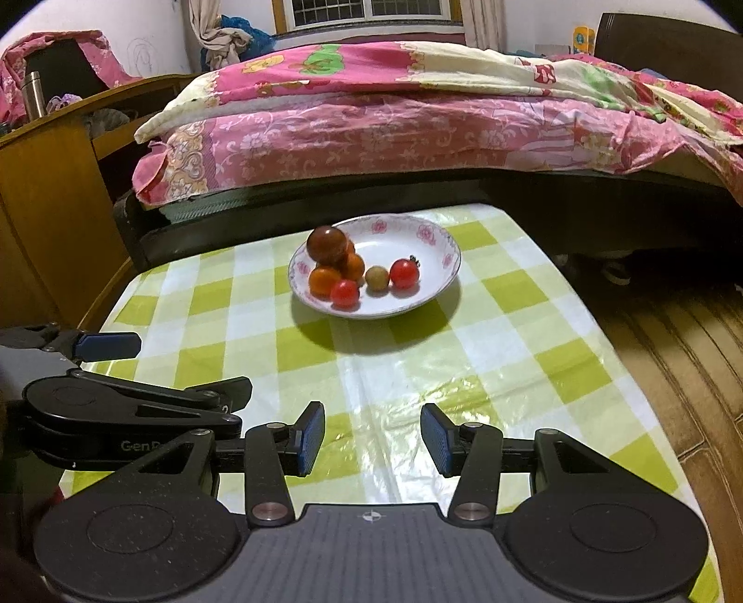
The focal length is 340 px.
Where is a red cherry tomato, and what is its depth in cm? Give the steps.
Pixel: (344, 294)
Endpoints: (330, 293), (359, 293)
Size in pixels = 359 - 330 = 29 px
Real size: about 2.8 cm
Distance = focal length * real size / size in pixels = 340 * 2.8 / 29 = 32.8 cm
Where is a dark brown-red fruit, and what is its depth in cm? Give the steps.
Pixel: (326, 241)
Endpoints: (306, 245), (347, 245)
Size in pixels = 347 - 306 = 41 px
Real size: about 4.1 cm
Distance = focal length * real size / size in pixels = 340 * 4.1 / 41 = 34.0 cm
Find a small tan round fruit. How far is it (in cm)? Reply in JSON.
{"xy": [377, 277], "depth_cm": 34.2}
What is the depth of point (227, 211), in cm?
44.1
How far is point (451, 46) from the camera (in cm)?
42.9
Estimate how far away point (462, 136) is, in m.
0.404
